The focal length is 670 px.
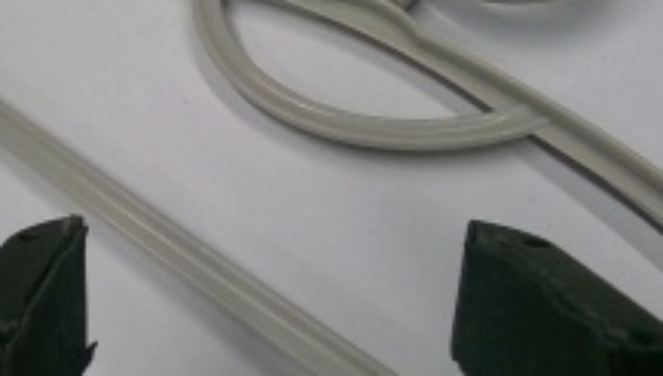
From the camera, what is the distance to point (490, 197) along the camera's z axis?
0.183m

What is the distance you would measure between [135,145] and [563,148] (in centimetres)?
11.8

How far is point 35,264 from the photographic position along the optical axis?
0.258ft

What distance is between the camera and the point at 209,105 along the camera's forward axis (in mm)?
202

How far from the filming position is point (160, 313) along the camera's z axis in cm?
16.2

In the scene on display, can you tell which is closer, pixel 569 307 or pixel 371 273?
pixel 569 307

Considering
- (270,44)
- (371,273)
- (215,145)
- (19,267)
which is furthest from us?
(270,44)

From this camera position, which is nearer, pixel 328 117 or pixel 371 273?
pixel 371 273

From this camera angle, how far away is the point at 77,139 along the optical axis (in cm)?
19.4

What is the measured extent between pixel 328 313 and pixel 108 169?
7.7cm

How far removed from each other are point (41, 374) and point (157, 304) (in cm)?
9.5

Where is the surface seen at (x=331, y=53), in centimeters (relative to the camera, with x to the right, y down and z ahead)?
(-0.1, -4.2, 21.2)

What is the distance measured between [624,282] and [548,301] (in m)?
0.095

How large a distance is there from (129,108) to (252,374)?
94 mm

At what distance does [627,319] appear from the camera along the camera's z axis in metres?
0.079

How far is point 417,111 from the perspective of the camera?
0.199 metres

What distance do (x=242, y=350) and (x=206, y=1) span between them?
0.125 metres

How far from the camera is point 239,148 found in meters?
0.192

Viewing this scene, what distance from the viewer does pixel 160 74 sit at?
0.209m

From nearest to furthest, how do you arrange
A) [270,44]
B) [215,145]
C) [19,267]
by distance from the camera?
[19,267] < [215,145] < [270,44]

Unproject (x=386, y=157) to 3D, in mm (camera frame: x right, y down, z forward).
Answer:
(14, -8, 191)

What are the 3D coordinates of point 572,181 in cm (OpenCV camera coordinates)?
(6.1, -0.1, 18.6)

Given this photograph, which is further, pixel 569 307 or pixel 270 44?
pixel 270 44
